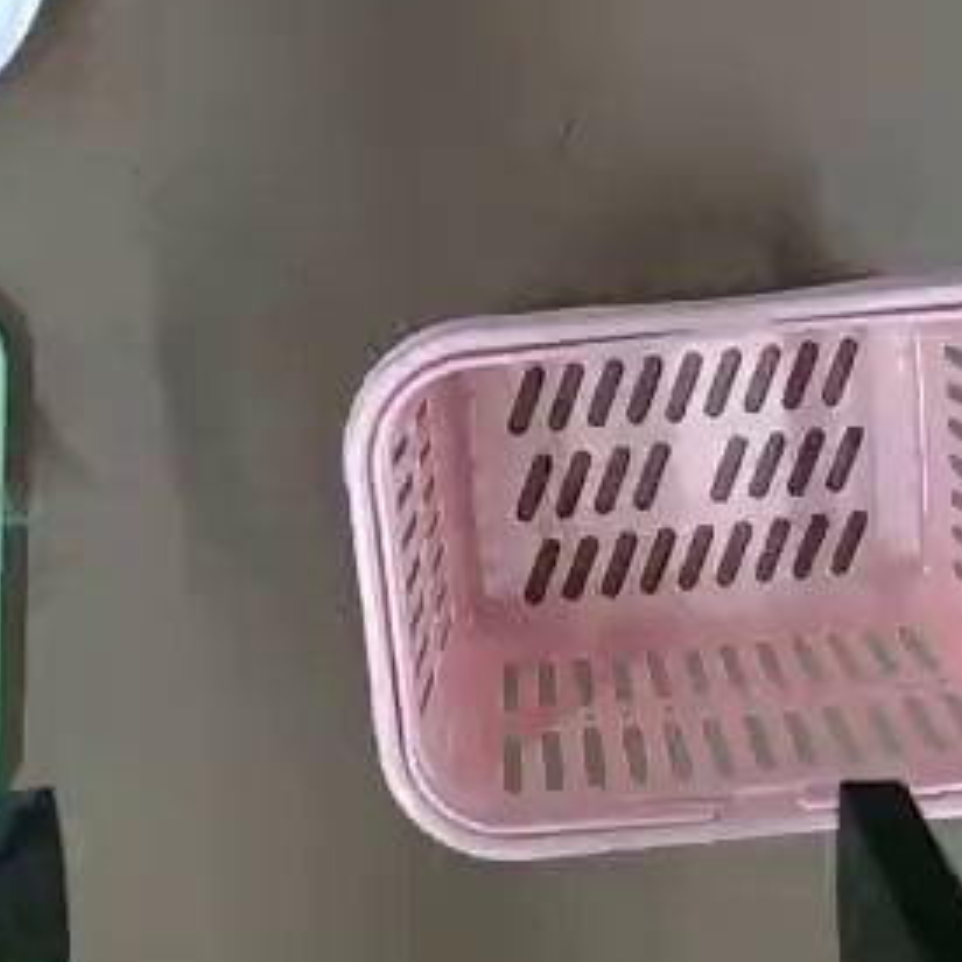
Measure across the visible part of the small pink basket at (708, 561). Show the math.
Physical size: about 20.1 cm
Edges: (719, 301), (768, 834)
Size in pixels = sqrt((768 - 719)^2 + (834 - 301)^2) = 535 px
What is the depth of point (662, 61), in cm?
60.8
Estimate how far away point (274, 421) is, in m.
0.630
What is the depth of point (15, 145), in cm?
61.0
